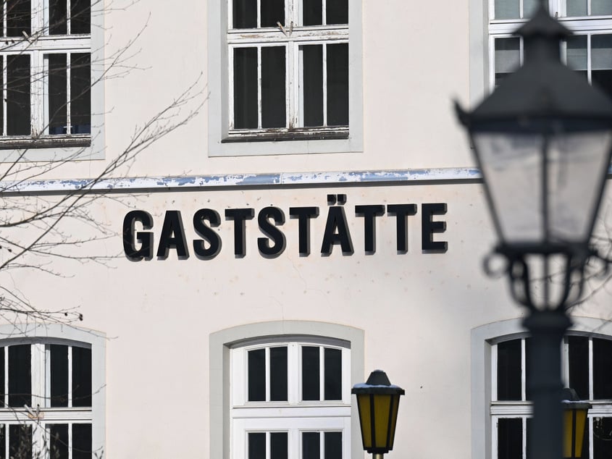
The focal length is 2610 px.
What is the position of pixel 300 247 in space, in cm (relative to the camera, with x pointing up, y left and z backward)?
(-14, 4, -1957)

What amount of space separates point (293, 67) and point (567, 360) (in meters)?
3.18

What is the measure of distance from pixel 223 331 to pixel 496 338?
209cm

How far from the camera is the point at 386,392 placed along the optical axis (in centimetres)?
1484

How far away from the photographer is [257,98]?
66.8ft

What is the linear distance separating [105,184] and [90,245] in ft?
1.63

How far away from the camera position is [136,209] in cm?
2011

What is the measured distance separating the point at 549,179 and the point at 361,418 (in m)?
7.84

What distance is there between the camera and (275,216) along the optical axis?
19.7 metres

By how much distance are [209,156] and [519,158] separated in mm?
12738

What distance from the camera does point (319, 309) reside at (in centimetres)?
1955

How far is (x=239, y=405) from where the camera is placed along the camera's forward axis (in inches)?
786

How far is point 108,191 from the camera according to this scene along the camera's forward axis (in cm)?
2014

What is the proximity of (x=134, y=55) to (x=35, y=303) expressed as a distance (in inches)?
82.2

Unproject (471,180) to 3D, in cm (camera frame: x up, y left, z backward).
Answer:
(36, -122, -1917)

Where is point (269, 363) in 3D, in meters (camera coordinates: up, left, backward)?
(-1.03, 0.28, -20.00)

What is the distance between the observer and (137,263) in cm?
2003

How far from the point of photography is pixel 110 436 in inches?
782
